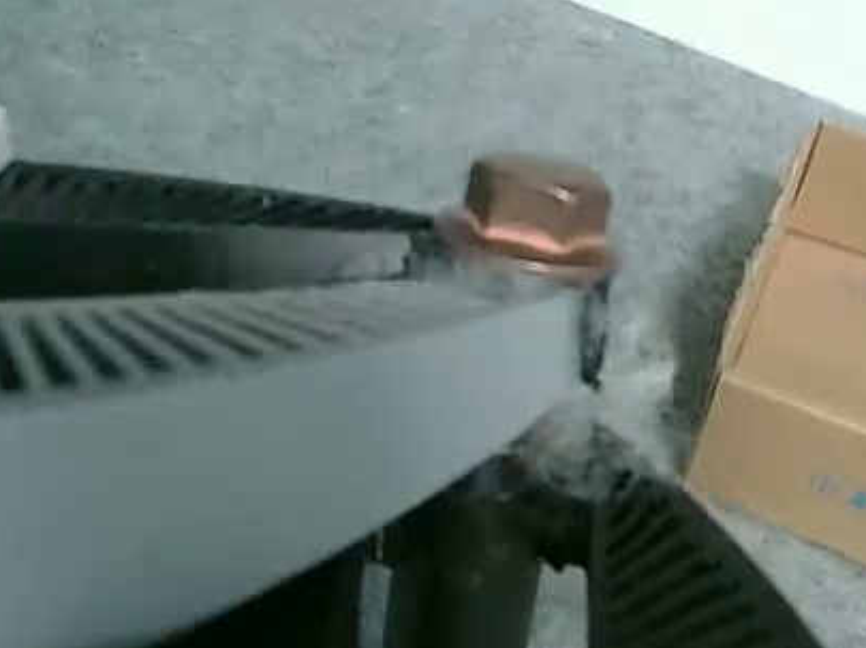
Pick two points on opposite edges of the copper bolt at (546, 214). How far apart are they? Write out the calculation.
Physical size ≈ 1.8 cm
Edges: (467, 195), (606, 230)
Apparent size = √((606 − 467)² + (230 − 195)²) = 143 px
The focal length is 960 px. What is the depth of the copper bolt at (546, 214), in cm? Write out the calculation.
Depth = focal length × physical size / apparent size = 960 × 1.8 / 143 = 12.1 cm
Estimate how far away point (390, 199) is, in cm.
39.5
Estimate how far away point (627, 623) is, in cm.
9.1
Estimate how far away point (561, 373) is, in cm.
11.9
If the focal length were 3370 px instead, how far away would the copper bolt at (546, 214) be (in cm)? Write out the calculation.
Depth = focal length × physical size / apparent size = 3370 × 1.8 / 143 = 42.4 cm
